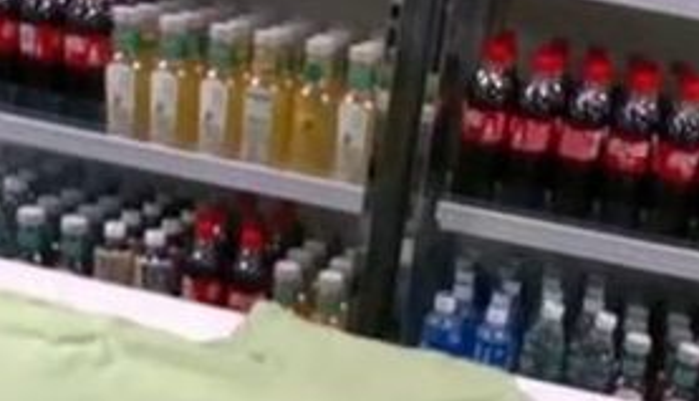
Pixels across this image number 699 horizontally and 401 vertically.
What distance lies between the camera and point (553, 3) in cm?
144.4

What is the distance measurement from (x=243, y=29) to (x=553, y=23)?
0.523m

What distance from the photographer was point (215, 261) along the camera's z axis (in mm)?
1363

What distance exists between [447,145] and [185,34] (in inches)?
17.05

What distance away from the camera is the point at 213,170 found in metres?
1.319

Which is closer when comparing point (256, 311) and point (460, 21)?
point (256, 311)

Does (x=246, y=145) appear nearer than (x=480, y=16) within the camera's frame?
No

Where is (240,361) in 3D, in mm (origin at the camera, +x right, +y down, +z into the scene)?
(-62, 94, 494)

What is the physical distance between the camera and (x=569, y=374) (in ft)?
4.045

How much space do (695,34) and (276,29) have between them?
703mm

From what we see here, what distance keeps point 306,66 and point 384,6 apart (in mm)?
299

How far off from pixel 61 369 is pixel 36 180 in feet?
3.947

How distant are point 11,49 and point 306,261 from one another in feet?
1.807

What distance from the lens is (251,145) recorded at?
1.324 metres

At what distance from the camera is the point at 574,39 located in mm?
1445

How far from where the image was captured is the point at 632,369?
47.32 inches

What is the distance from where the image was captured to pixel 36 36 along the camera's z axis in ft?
4.533

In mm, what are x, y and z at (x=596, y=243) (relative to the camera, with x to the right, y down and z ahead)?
(358, 61, 1176)

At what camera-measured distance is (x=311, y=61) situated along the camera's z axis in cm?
128.9

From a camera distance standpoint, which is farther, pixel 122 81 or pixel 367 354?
pixel 122 81

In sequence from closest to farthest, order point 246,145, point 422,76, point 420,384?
point 420,384, point 422,76, point 246,145

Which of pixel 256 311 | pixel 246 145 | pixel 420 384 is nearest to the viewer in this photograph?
pixel 420 384

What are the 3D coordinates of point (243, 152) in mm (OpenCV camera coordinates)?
(-156, -70, 1332)
